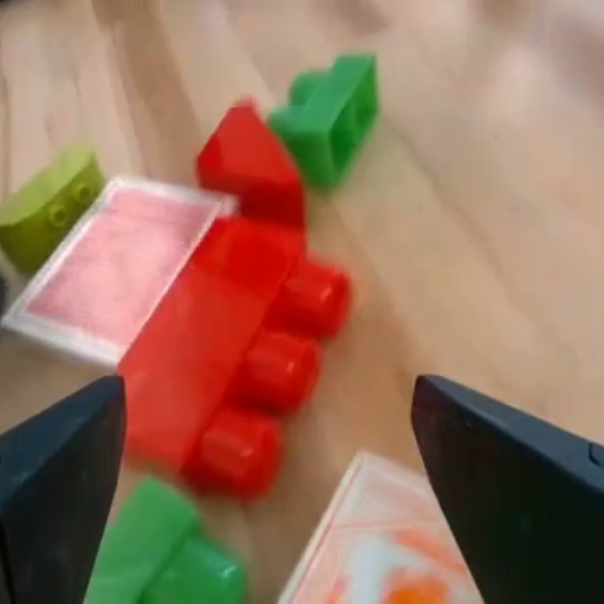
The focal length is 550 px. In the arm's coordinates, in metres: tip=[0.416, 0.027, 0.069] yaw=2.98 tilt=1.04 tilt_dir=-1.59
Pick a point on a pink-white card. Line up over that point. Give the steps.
Pink-white card: pixel (114, 267)
Spot straight below the gripper: (320, 523)
Offset right in the picture ≈ -0.072 m
Offset up in the picture ≈ 0.101 m
Picture right, in the arm's axes = (cos(yaw), sin(yaw)) = (cos(2.98), sin(2.98)) = (-0.987, 0.161)
Picture up, in the arm's axes = (-sin(yaw), cos(yaw)) = (-0.161, -0.987)
Move = offset right · picture right + offset up · picture up = -0.072 · (-0.987, 0.161) + 0.101 · (-0.161, -0.987) = (0.055, -0.111) m
Goal = tip + move = (0.416, 0.027) + (0.055, -0.111) = (0.471, -0.084) m
Length of the move = √(0.055² + (-0.111)²) = 0.124 m
Lined up to begin with (within 0.02 m)? 0.124 ≥ 0.02, so no
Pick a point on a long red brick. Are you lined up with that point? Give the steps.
Long red brick: pixel (242, 363)
Spot straight below the gripper: (320, 523)
Offset right in the picture ≈ -0.018 m
Offset up in the picture ≈ 0.044 m
Picture right, in the arm's axes = (cos(yaw), sin(yaw)) = (cos(2.98), sin(2.98)) = (-0.987, 0.161)
Picture up, in the arm's axes = (-sin(yaw), cos(yaw)) = (-0.161, -0.987)
Move = offset right · picture right + offset up · picture up = -0.018 · (-0.987, 0.161) + 0.044 · (-0.161, -0.987) = (0.011, -0.046) m
Goal = tip + move = (0.416, 0.027) + (0.011, -0.046) = (0.427, -0.019) m
Length of the move = √(0.011² + (-0.046)²) = 0.047 m
Lined up (within 0.02 m)? 0.047 ≥ 0.02, so no
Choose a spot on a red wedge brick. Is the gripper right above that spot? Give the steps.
Red wedge brick: pixel (250, 151)
Spot straight below the gripper: (320, 523)
Offset right in the picture ≈ -0.011 m
Offset up in the picture ≈ 0.144 m
Picture right, in the arm's axes = (cos(yaw), sin(yaw)) = (cos(2.98), sin(2.98)) = (-0.987, 0.161)
Picture up, in the arm's axes = (-sin(yaw), cos(yaw)) = (-0.161, -0.987)
Move = offset right · picture right + offset up · picture up = -0.011 · (-0.987, 0.161) + 0.144 · (-0.161, -0.987) = (-0.012, -0.144) m
Goal = tip + move = (0.416, 0.027) + (-0.012, -0.144) = (0.404, -0.117) m
Length of the move = √((-0.012)² + (-0.144)²) = 0.144 m
Lined up (within 0.02 m)? 0.144 ≥ 0.02, so no
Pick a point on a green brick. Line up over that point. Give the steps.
Green brick: pixel (334, 109)
Spot straight below the gripper: (320, 523)
Offset right in the picture ≈ 0.028 m
Offset up in the picture ≈ 0.170 m
Picture right, in the arm's axes = (cos(yaw), sin(yaw)) = (cos(2.98), sin(2.98)) = (-0.987, 0.161)
Picture up, in the arm's axes = (-sin(yaw), cos(yaw)) = (-0.161, -0.987)
Move = offset right · picture right + offset up · picture up = 0.028 · (-0.987, 0.161) + 0.170 · (-0.161, -0.987) = (-0.055, -0.163) m
Goal = tip + move = (0.416, 0.027) + (-0.055, -0.163) = (0.361, -0.136) m
Length of the move = √((-0.055)² + (-0.163)²) = 0.172 m
Lined up to begin with (within 0.02 m)? 0.172 ≥ 0.02, so no
